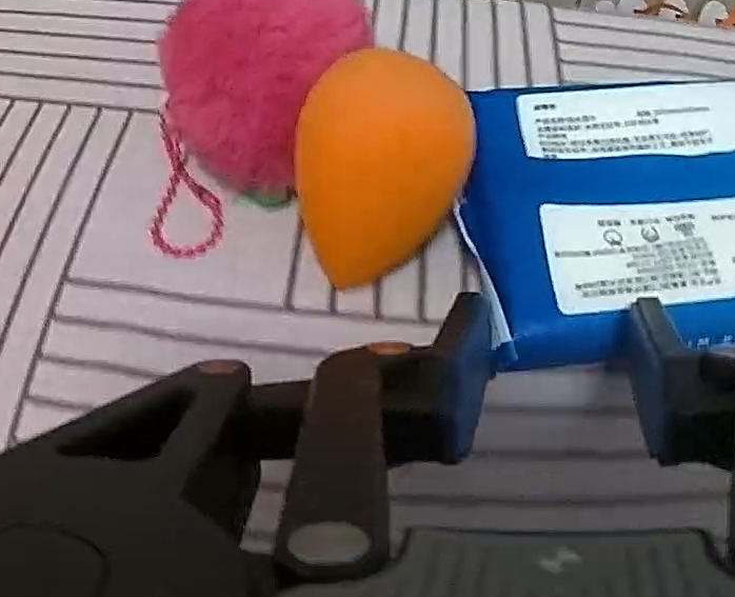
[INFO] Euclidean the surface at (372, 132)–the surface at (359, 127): 3 mm
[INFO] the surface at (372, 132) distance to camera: 165 mm
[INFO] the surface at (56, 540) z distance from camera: 69 mm
